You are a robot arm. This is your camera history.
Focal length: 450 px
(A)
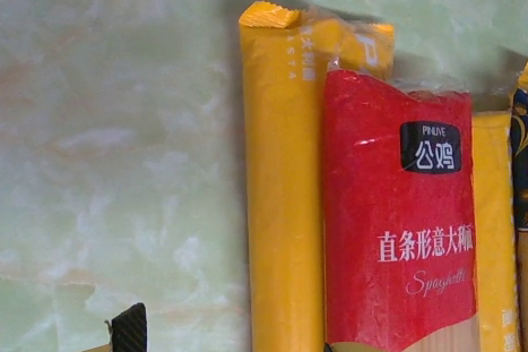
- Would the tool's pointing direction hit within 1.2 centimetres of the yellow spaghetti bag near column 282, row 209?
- No
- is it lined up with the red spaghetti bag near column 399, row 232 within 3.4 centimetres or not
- No
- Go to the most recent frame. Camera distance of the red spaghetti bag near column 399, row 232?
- 17.2 centimetres
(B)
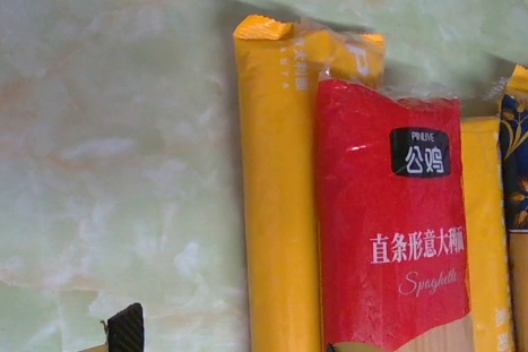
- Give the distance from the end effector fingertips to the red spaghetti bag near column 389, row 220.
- 10.6 centimetres
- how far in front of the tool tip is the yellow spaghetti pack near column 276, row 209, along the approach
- 9.5 centimetres
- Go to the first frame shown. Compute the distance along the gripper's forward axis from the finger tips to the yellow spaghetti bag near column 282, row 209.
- 9.0 centimetres
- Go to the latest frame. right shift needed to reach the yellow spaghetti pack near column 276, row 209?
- Yes
